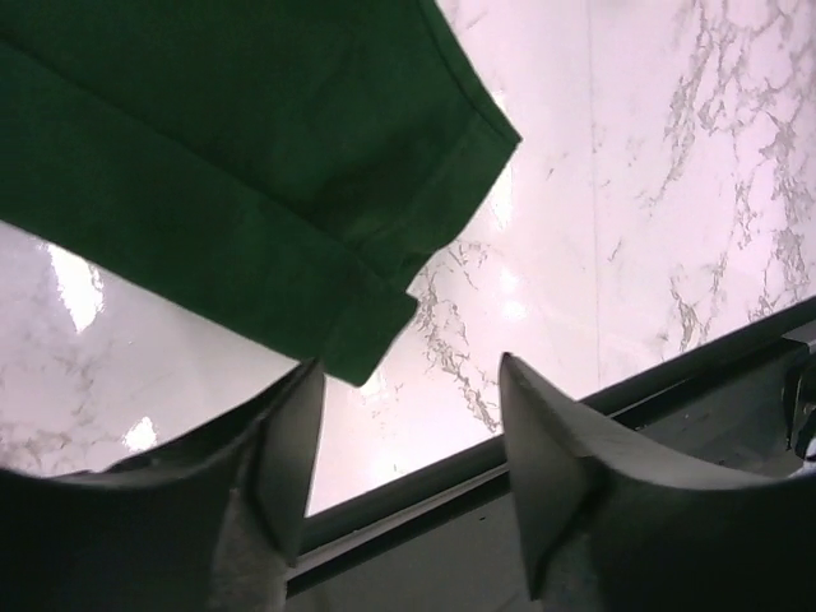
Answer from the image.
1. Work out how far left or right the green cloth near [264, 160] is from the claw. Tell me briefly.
Just about 5.1 centimetres left.
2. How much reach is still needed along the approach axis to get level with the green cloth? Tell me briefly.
7.0 centimetres forward.
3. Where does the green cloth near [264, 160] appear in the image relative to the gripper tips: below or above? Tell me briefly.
The green cloth near [264, 160] appears above the gripper tips in the image.
